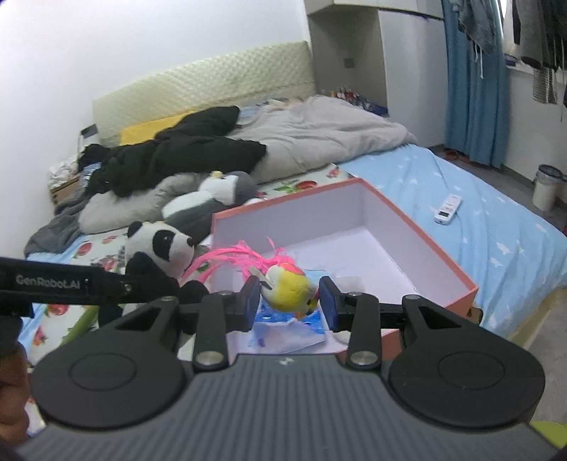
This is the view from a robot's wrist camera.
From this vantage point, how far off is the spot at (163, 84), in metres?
Roughly 1.67 m.
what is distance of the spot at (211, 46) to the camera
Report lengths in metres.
Maybe 1.68 m.
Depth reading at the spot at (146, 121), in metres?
Approximately 1.75 m.
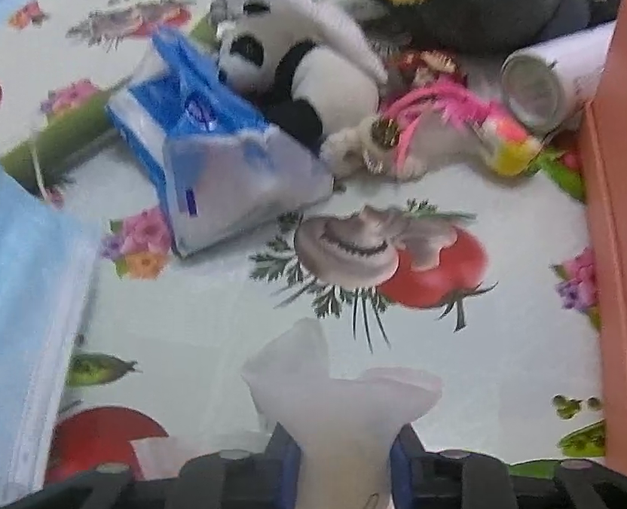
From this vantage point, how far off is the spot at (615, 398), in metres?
Roughly 0.22 m.
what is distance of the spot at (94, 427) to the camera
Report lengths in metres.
Maybe 0.23 m.
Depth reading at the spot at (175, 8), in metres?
Approximately 0.50 m.
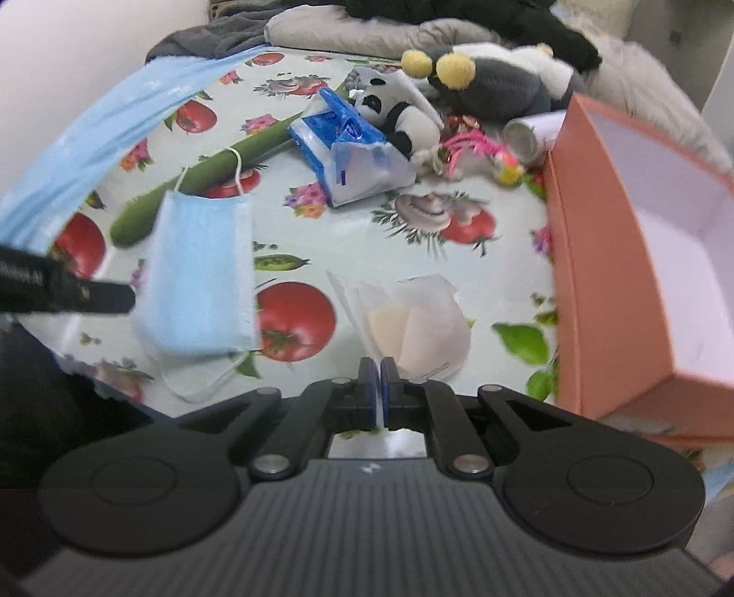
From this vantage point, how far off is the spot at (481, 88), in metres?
Roughly 0.36 m.
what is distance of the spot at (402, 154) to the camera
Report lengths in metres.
Maybe 0.33 m.
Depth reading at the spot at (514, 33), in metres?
Approximately 0.47 m.
